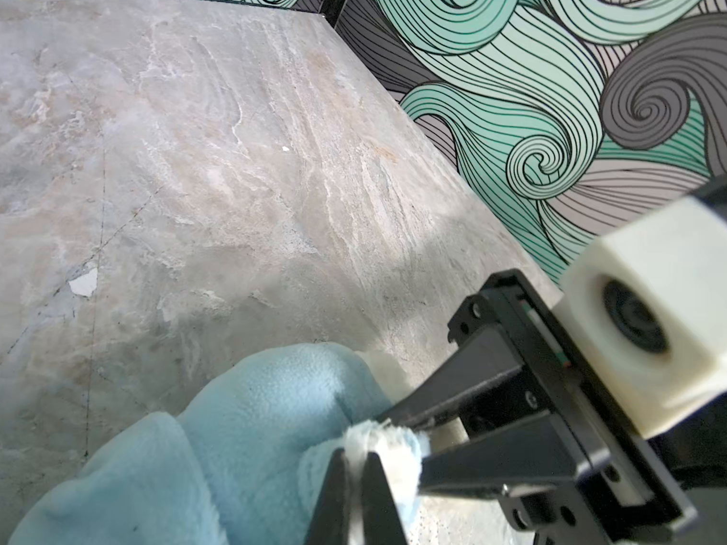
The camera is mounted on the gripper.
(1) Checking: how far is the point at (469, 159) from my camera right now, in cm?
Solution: 65.8 centimetres
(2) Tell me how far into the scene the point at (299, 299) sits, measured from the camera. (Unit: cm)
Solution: 29.6 centimetres
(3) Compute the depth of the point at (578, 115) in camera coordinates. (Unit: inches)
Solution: 21.5 inches
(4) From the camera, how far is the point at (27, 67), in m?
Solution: 0.267 metres
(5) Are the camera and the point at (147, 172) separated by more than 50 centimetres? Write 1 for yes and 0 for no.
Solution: 0
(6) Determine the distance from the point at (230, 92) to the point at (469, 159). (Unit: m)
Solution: 0.461 metres
